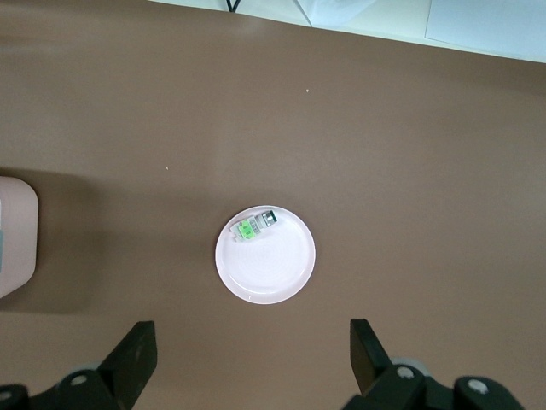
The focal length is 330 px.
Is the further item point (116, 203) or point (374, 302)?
point (374, 302)

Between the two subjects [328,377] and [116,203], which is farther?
[328,377]

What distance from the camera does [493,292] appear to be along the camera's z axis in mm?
669

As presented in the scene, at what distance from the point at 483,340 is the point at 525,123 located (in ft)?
1.467

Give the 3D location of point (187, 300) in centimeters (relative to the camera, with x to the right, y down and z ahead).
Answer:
(-16.5, 17.7, 62.0)

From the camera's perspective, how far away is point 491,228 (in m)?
0.659

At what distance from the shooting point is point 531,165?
656 mm

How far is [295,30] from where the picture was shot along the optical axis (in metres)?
0.600

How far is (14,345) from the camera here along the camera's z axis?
60.0cm

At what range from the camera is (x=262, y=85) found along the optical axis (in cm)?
60.3

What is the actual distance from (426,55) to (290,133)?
0.300m

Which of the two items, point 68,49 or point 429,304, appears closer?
point 68,49

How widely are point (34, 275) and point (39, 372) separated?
18.4 centimetres

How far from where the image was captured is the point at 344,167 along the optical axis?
0.626m

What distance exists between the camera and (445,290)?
0.660 m

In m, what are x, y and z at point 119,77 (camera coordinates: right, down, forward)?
(-0.275, -0.229, 0.581)

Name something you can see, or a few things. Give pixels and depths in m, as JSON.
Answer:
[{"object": "pink plate", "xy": [274, 268], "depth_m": 0.627}, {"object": "small green-and-white component", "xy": [253, 225], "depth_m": 0.591}, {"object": "white box", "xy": [13, 240], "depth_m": 0.503}]

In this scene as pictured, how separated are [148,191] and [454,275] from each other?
61.6 centimetres
